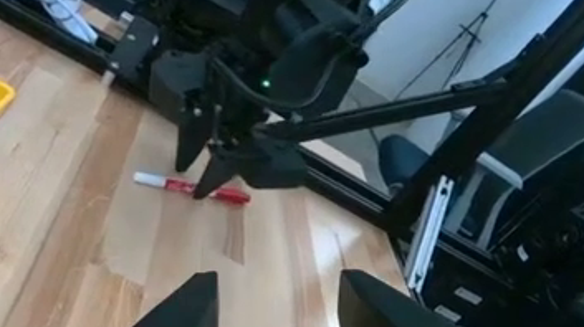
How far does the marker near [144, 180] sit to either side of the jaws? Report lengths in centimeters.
9.5 to the left

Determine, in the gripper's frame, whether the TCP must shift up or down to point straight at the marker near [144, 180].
down

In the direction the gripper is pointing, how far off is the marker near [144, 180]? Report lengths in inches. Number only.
14.9

